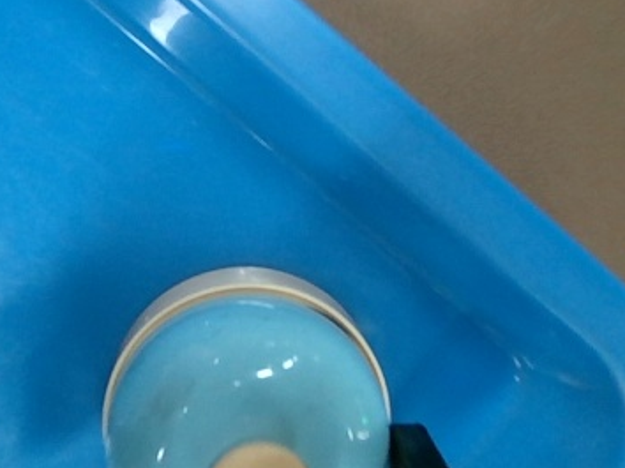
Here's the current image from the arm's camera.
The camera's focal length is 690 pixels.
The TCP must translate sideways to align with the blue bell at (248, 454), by 0.013 m to the right.
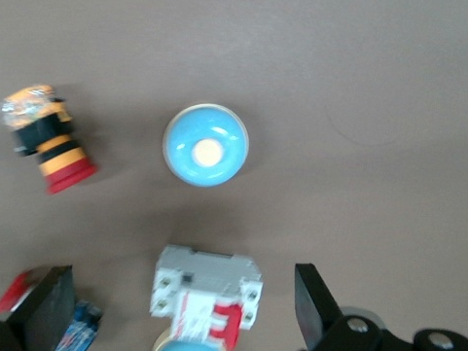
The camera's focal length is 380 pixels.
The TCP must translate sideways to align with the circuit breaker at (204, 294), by 0.009 m to the right.
